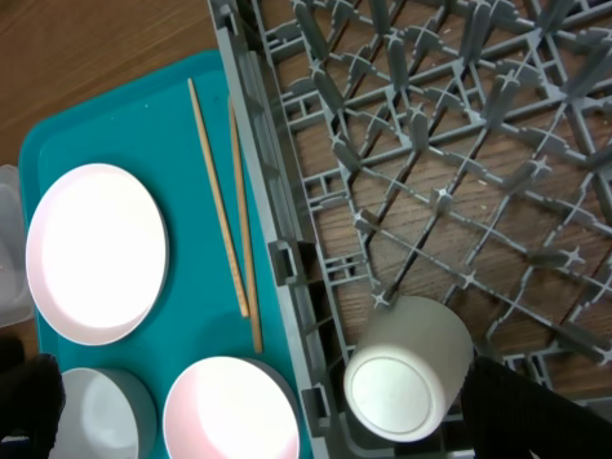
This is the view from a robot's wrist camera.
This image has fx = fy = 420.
the pink bowl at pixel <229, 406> horizontal side vs hand	left
sideways alignment to the chopstick at pixel <194, 97> (millimetres; positive means left)	69
side shift to align with the small white cup at pixel <412, 357> (millimetres; use signs: + is left)	-81
end effector to the pink bowl axial (millimetres)	196
